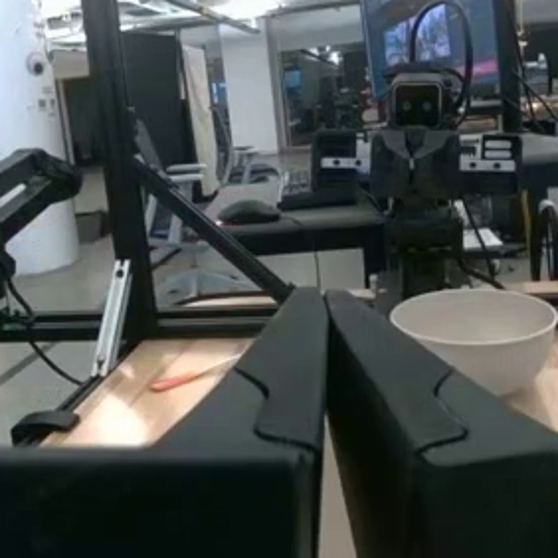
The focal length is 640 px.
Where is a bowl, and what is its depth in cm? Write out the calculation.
Location: (465, 327)
Edge pixels: (434, 293), (544, 364)
Span in pixels = √((544 − 434)² + (364 − 293)²) = 131 px
True span ≈ 12.4 cm
Depth = focal length × true span / span in pixels = 640 × 12.4 / 131 = 60.6 cm
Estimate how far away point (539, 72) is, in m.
4.813
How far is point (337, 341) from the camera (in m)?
0.087
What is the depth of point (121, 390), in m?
0.675
